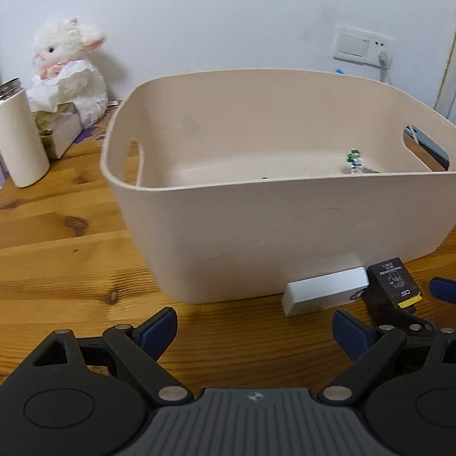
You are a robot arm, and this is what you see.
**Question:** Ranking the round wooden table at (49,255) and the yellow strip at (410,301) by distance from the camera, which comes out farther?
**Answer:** round wooden table

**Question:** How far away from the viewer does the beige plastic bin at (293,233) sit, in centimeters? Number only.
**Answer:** 14.7

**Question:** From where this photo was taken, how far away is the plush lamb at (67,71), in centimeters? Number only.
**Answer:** 32.8

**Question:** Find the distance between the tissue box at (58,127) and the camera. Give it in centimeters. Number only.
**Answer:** 32.9

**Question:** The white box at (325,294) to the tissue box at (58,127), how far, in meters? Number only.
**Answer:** 0.443

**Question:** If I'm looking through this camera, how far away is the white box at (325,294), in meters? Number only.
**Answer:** 0.186

